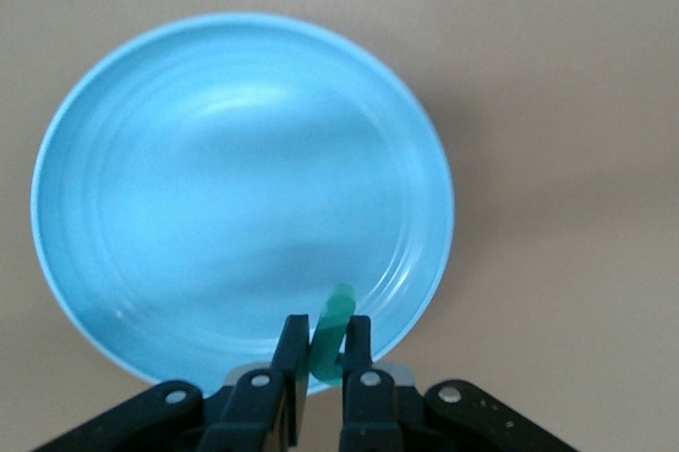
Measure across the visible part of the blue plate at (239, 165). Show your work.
Physical span ≈ 19.1 cm
Opposite edges: (34, 238), (443, 156)
Apparent span = √((443 - 34)² + (238 - 156)²) = 417 px
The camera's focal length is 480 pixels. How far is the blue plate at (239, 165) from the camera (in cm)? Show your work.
Depth = focal length × physical span / apparent span = 480 × 19.1 / 417 = 22.0 cm
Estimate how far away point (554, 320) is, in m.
0.285
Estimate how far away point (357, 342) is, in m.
0.141
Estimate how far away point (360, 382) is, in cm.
11.6
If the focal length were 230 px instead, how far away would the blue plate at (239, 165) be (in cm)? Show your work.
Depth = focal length × physical span / apparent span = 230 × 19.1 / 417 = 10.5 cm
